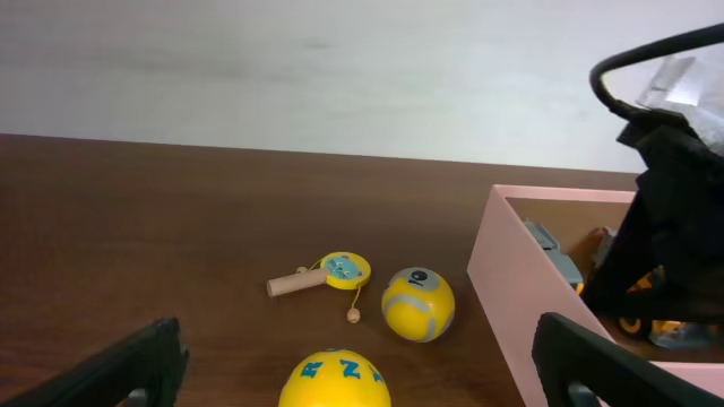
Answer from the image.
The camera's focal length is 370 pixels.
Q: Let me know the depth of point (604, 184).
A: 61.0 centimeters
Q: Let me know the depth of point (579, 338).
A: 7.7 centimeters
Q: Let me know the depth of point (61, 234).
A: 37.5 centimeters
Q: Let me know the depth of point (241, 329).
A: 29.7 centimeters
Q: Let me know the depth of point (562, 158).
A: 64.7 centimeters
